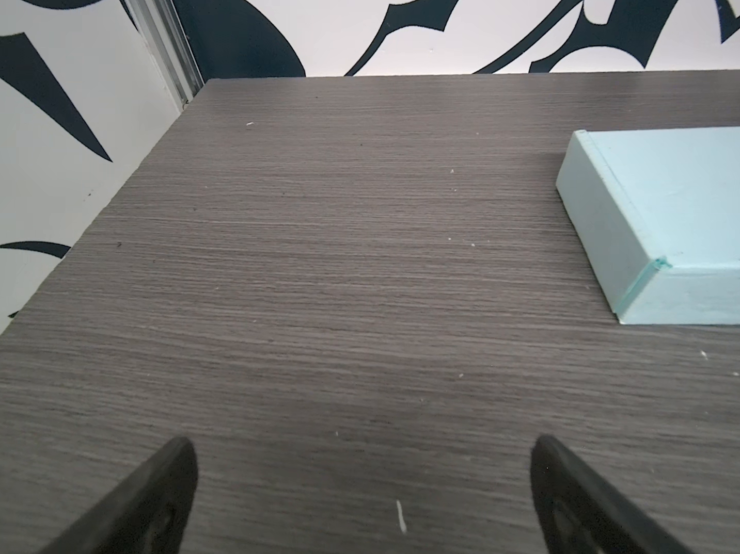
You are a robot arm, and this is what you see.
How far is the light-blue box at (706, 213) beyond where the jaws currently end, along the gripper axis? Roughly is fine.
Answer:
The light-blue box at (706, 213) is 0.10 m ahead.
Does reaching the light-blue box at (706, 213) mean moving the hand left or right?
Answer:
From what I can see, right.
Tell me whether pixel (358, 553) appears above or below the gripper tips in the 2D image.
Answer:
In the 2D image, pixel (358, 553) is below the gripper tips.
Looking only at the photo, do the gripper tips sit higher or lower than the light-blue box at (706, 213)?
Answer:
In the photo, the gripper tips appear lower than the light-blue box at (706, 213).
